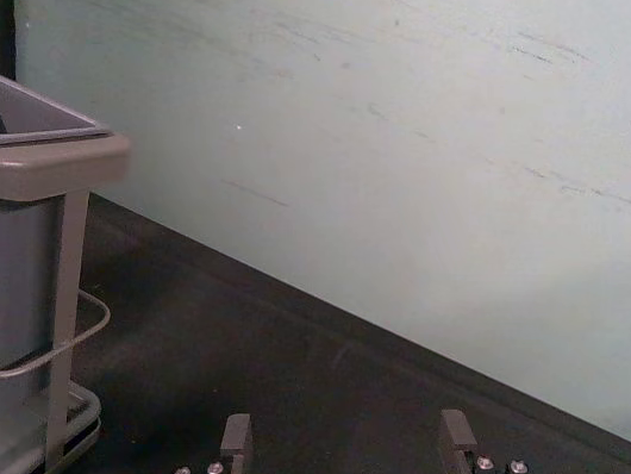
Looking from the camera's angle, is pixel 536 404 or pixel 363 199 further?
pixel 363 199

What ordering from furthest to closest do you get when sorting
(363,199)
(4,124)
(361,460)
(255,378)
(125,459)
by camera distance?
1. (363,199)
2. (255,378)
3. (361,460)
4. (125,459)
5. (4,124)

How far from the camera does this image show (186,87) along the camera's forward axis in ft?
2.448

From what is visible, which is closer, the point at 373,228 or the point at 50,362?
the point at 50,362

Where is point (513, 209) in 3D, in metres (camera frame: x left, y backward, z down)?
(-0.276, -0.654, -0.039)

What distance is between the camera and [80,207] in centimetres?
16.5

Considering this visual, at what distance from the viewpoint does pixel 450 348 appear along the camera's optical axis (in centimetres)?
76.2

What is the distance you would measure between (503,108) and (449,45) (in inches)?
4.21

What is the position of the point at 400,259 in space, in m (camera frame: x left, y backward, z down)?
(-0.133, -0.736, 0.035)

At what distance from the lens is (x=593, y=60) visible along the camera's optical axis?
56.5 centimetres

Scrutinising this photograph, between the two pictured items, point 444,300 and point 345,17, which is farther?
point 444,300

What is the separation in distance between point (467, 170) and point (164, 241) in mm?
426

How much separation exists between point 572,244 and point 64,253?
2.139 ft

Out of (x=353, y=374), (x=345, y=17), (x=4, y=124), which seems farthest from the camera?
(x=345, y=17)

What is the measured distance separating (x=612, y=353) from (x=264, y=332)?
0.575 m

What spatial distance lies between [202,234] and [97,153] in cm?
69.0

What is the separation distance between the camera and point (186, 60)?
2.394 feet

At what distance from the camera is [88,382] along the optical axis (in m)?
0.287

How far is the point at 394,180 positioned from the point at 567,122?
0.233 m

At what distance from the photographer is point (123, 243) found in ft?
1.366

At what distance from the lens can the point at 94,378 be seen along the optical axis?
0.291m

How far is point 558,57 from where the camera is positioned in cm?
57.5

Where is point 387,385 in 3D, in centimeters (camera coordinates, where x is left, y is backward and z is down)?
(-5.7, -37.0, 11.8)
